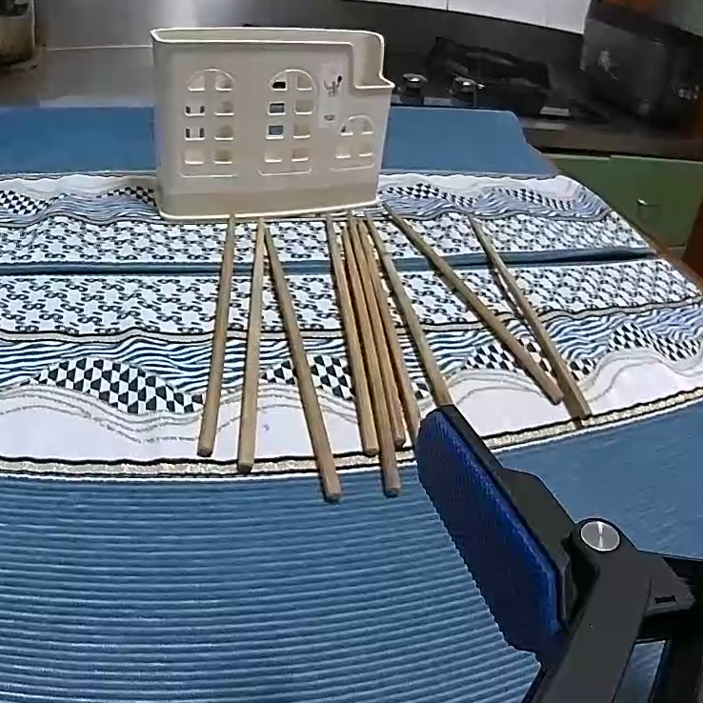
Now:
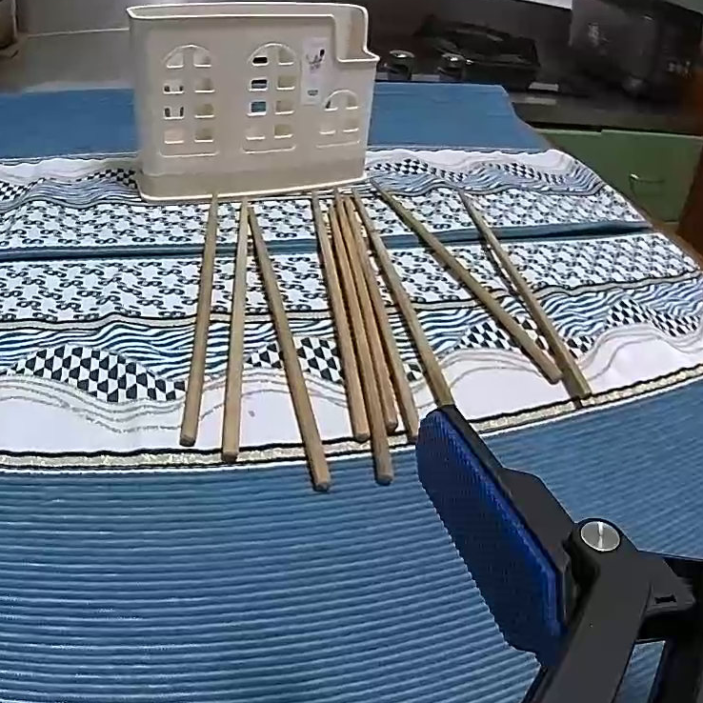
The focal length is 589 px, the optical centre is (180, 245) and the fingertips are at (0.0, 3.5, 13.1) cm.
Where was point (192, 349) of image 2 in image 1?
[210, 364]
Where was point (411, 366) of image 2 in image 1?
[419, 384]
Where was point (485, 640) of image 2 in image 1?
[488, 644]
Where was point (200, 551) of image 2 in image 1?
[216, 555]
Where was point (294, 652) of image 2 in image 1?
[304, 652]
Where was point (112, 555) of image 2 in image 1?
[132, 559]
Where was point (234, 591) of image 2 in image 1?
[248, 594]
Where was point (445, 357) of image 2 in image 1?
[452, 377]
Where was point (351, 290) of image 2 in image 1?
[363, 310]
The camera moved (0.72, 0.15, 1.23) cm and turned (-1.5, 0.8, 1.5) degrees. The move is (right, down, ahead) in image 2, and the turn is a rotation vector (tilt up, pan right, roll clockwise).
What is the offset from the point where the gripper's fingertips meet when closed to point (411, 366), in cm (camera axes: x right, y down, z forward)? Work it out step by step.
In image 1: (419, 384)
Lens distortion: too large to triangulate
Depth ≈ 29.8 cm
Right of the camera ≈ 12.6 cm
Down from the camera ≈ 6.6 cm
From the fingertips = (right, down, depth) - fingertips = (12.6, 6.6, 29.8) - (0.0, 3.5, 13.1) = (12.6, 3.1, 16.7) cm
Between the fingers? no
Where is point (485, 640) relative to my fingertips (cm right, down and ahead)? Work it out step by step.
In image 1: (488, 644)
Lens distortion: too large to triangulate
Depth ≈ 16.3 cm
Right of the camera ≈ 11.5 cm
Down from the camera ≈ 15.0 cm
From the fingertips = (right, down, depth) - fingertips = (11.5, 15.0, 16.3) - (0.0, 3.5, 13.1) = (11.5, 11.5, 3.2) cm
Between the fingers? no
